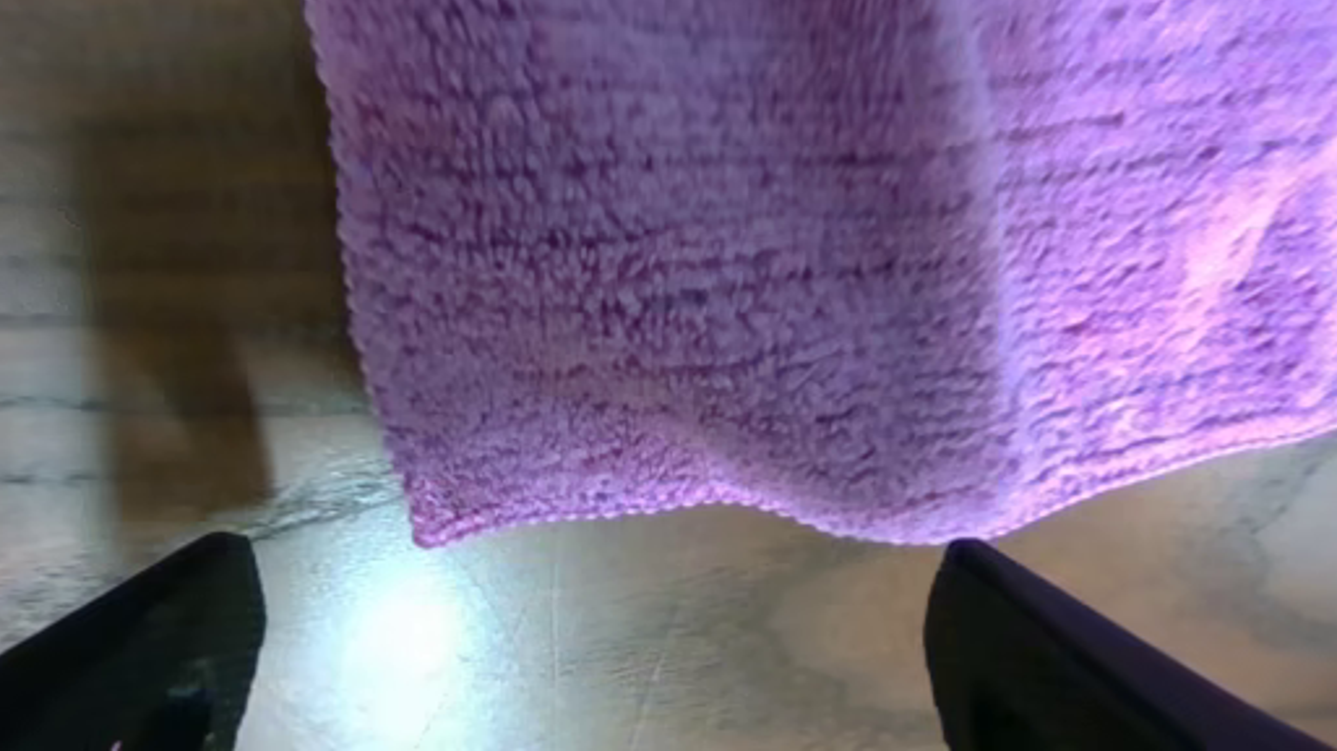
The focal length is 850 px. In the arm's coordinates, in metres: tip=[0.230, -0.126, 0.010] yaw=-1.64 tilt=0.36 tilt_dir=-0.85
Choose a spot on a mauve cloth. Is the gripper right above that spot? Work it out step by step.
Mauve cloth: at (874, 134)
Spot straight below the gripper: (550, 521)
Gap right in the image ~ 0.040 m
Gap up in the image ~ 0.050 m
Image right, in the arm's axes = (cos(yaw), sin(yaw)) = (cos(-1.64), sin(-1.64)) = (-0.069, -0.998)
Image up, in the arm's axes = (-sin(yaw), cos(yaw)) = (0.998, -0.069)
Move = gap right * image right + gap up * image up = 0.040 * (-0.069, -0.998) + 0.050 * (0.998, -0.069) = (0.047, -0.043) m
Target = tip + move = (0.230, -0.126) + (0.047, -0.043) = (0.277, -0.169) m
Distance to move = sqrt(0.047**2 + (-0.043)**2) = 0.064 m
Lined up (within 0.02 m)? 0.064 >= 0.02, so no
